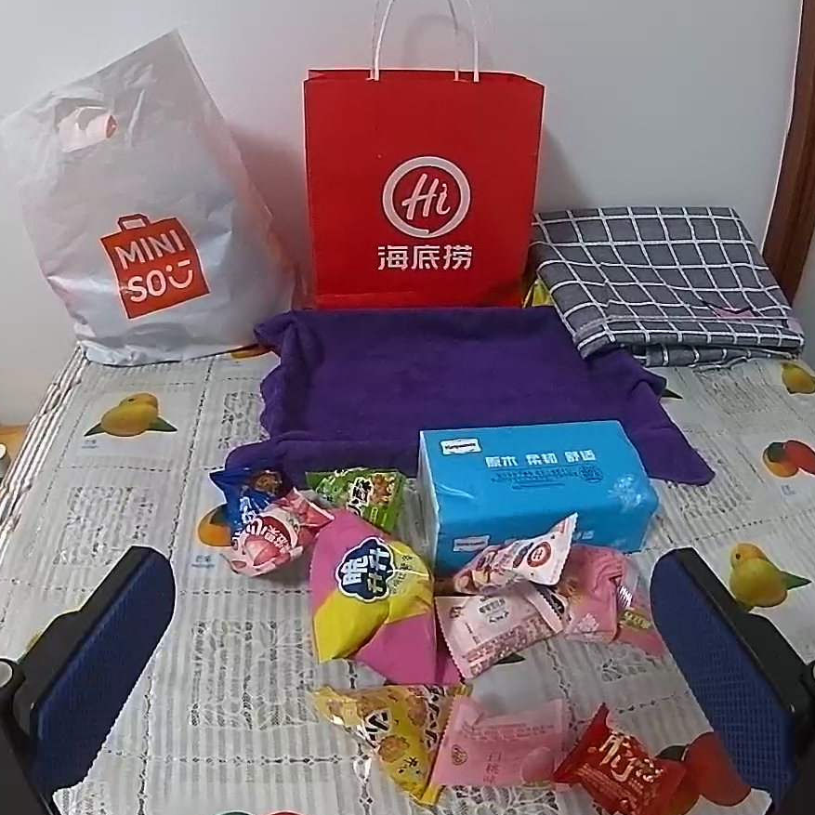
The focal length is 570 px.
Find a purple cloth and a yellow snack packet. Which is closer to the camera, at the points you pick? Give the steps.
Purple cloth: pixel (354, 387), depth: about 53.2 cm
Yellow snack packet: pixel (400, 722), depth: about 23.9 cm
Comparison: 23.9 < 53.2
Closer: yellow snack packet
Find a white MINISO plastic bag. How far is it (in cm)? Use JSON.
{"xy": [147, 219], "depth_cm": 45.9}
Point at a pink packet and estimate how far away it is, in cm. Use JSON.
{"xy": [519, 748], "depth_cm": 25.1}
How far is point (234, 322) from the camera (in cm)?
55.4
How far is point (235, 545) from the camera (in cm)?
37.8
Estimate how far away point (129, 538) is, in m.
0.378
